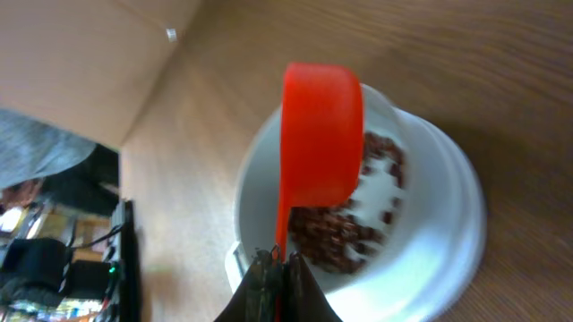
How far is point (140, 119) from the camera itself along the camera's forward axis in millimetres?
856

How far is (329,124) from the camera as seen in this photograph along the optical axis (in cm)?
9.8

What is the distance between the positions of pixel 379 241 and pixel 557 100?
12.8cm

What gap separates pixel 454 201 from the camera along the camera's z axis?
0.148 metres

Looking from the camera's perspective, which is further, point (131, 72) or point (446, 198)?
point (131, 72)

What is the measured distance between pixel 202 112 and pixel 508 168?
1.516 ft

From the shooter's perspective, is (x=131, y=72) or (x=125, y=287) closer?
(x=125, y=287)

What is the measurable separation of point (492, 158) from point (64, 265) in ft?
1.787

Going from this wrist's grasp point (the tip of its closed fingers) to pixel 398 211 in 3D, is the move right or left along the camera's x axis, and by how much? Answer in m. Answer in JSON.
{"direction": "right", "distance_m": 0.063}

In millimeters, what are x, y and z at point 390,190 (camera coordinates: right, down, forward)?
(61, 17, 166)

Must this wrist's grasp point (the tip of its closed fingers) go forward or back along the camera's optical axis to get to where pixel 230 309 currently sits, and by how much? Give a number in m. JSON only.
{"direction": "back", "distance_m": 0.036}

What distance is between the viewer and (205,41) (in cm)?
65.2

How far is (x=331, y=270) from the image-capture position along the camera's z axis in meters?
0.172

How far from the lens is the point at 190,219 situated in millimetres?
423

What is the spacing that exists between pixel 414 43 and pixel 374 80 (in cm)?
4.3

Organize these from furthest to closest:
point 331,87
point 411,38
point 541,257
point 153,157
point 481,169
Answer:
point 153,157 → point 411,38 → point 481,169 → point 541,257 → point 331,87

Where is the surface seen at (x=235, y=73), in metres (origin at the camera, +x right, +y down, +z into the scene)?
(-0.080, -0.143, 0.480)

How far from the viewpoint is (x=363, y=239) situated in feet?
0.551

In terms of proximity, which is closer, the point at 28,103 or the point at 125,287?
the point at 125,287

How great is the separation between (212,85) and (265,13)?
0.155 metres

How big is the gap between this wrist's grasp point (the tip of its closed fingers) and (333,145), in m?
0.043

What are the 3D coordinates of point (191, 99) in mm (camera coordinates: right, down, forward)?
(-189, -124, 591)

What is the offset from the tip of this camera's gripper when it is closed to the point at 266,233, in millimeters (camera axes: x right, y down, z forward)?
(-12, 13, 98)

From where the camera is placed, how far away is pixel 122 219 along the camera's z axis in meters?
0.584

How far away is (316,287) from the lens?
6.9 centimetres

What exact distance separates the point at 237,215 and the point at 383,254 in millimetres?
93

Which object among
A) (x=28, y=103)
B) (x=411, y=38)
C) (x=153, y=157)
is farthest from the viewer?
(x=28, y=103)
